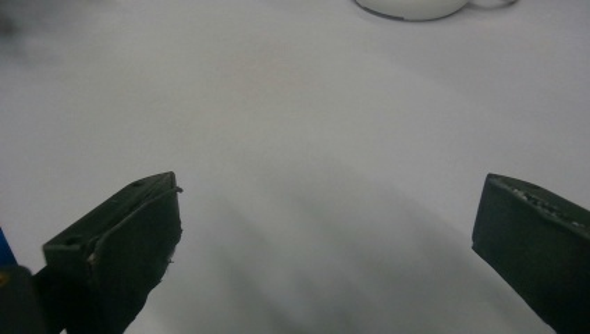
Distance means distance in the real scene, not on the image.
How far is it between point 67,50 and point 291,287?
0.275 metres

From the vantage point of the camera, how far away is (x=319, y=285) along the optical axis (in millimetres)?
137

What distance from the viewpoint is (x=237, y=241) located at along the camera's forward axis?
0.151m

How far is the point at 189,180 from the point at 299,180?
2.49 inches

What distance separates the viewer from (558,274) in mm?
64

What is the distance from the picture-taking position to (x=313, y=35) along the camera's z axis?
0.260 m

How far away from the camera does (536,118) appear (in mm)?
195

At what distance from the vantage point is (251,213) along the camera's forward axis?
0.526 feet

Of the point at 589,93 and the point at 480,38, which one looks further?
the point at 480,38

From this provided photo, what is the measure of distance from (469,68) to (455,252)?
0.152 meters

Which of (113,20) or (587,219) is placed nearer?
(587,219)

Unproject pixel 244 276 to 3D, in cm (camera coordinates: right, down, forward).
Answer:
(-2.3, 5.1, 14.1)

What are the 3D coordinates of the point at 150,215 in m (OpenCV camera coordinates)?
(-0.034, 0.012, 0.072)

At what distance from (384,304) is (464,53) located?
20.7cm

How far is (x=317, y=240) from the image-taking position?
15.0cm

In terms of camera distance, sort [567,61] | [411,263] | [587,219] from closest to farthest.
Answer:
1. [587,219]
2. [411,263]
3. [567,61]

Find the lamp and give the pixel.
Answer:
(409, 6)

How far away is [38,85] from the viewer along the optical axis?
0.230 meters
